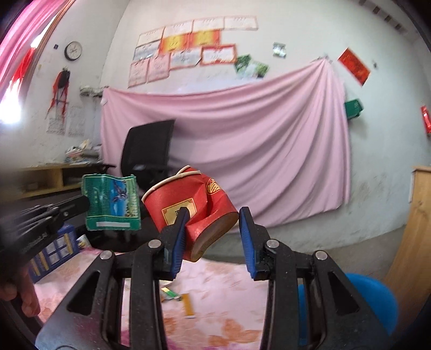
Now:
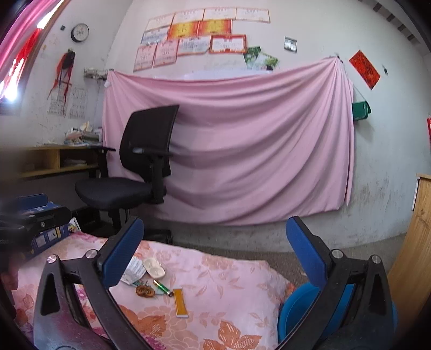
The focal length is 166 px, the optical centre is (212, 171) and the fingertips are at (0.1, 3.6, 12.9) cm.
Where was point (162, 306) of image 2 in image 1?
[172, 309]
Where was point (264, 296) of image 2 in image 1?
[263, 295]
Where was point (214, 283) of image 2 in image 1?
[218, 286]
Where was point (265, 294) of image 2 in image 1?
[264, 293]
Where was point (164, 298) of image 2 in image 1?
[173, 302]
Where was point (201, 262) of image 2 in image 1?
[206, 268]
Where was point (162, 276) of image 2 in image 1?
[170, 283]
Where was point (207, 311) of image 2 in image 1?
[213, 311]
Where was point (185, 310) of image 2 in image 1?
[193, 311]
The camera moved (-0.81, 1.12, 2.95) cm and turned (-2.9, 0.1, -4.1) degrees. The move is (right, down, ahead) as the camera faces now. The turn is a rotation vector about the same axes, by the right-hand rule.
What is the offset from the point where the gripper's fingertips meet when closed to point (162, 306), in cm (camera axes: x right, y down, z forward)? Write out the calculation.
Match in image 1: (172, 309)
Lens distortion: too large to triangulate
Depth by eye: about 17.1 cm
Right of the camera: about -7.2 cm
Down from the camera: about 19.5 cm
Offset = (right, down, depth) - fingertips = (-7.2, 19.5, 17.1) - (0.1, 3.6, 12.9) = (-7.3, 15.9, 4.2) cm
Between the fingers? no
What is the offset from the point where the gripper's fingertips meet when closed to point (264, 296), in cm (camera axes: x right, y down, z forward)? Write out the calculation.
Match in image 1: (263, 295)
Lens distortion: too large to triangulate
Depth by eye: about 20.0 cm
Right of the camera: about 8.3 cm
Down from the camera: about 20.2 cm
Offset = (right, down, depth) - fingertips = (8.3, 20.2, 20.0) - (0.1, 3.6, 12.9) = (8.2, 16.6, 7.1) cm
Between the fingers? no
